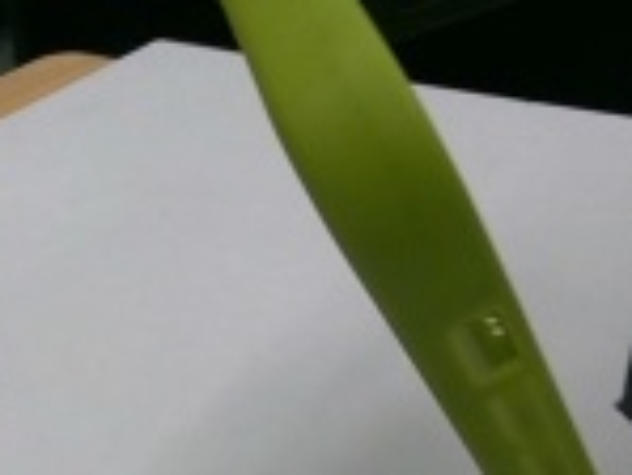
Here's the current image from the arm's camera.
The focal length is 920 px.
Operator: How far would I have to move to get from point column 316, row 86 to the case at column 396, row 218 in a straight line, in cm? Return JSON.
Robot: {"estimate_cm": 1.8}
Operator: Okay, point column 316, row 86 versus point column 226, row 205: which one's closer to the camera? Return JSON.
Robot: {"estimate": "point column 316, row 86"}
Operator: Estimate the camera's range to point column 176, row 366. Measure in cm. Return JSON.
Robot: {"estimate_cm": 31.8}
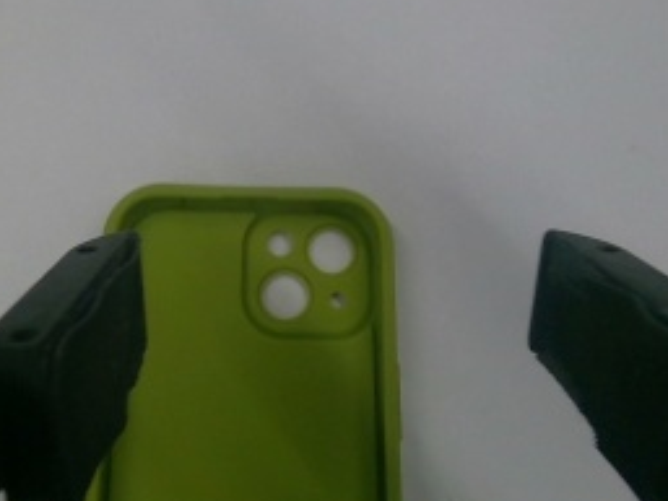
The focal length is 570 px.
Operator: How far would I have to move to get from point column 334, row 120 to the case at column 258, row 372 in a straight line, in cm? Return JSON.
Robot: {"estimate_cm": 7.8}
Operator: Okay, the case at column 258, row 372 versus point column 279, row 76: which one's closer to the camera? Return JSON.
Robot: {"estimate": "case at column 258, row 372"}
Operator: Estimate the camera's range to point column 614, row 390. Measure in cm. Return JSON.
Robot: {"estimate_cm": 8.2}
